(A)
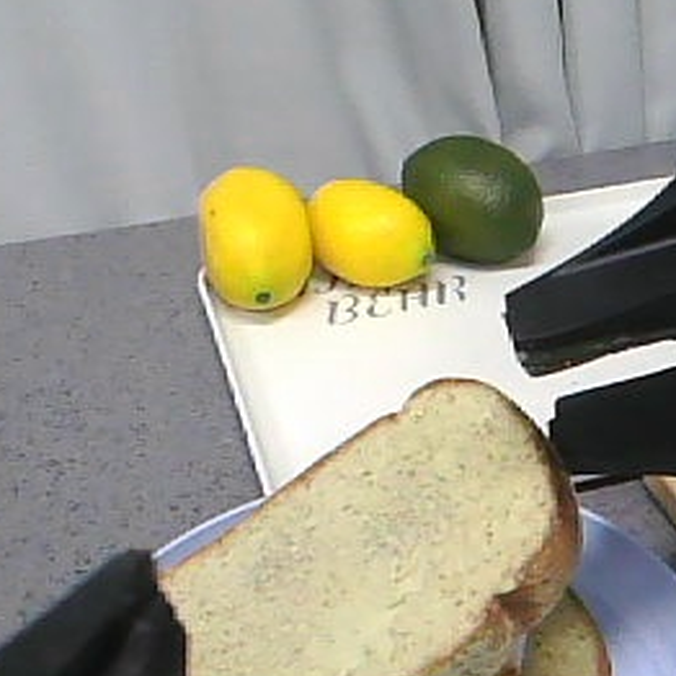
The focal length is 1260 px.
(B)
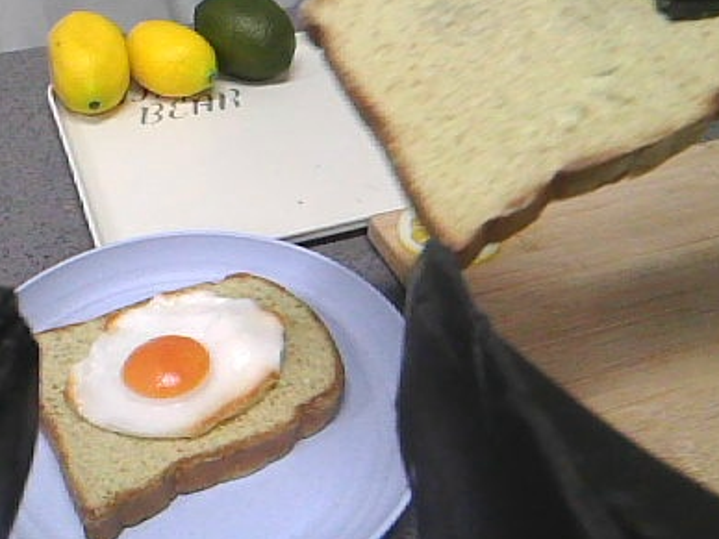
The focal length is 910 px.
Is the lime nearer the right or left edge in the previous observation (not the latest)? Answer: right
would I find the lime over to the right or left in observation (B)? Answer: left
